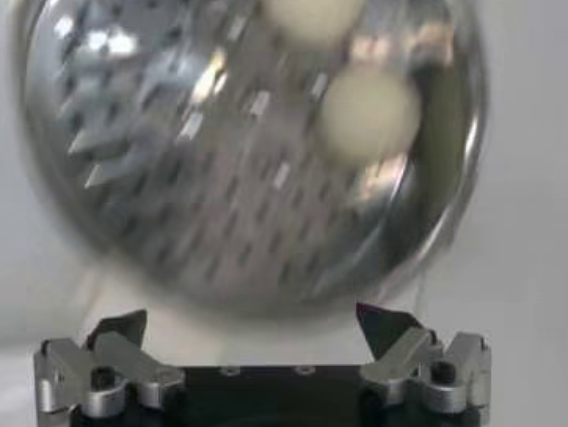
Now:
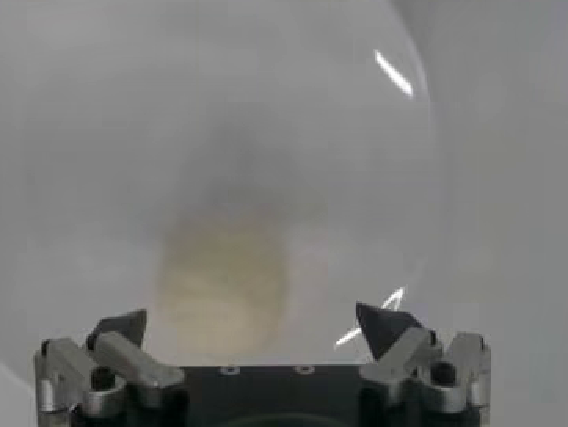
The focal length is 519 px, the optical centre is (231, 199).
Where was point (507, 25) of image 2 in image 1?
hidden
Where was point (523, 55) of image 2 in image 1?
out of view
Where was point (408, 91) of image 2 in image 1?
out of view
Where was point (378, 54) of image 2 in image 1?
out of view
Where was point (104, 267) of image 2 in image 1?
out of view
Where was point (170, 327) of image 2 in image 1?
out of view
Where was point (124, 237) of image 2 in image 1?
out of view
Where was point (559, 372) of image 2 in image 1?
out of view
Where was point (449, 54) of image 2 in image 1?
out of view
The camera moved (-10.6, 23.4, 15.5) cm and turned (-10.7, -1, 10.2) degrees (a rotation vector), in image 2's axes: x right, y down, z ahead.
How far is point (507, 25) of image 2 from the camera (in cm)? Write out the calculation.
Same point in image 1: hidden, so can't triangulate
Estimated depth ≈ 39.1 cm
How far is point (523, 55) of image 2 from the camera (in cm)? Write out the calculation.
Same point in image 1: out of view, so can't triangulate
Estimated depth ≈ 39.7 cm
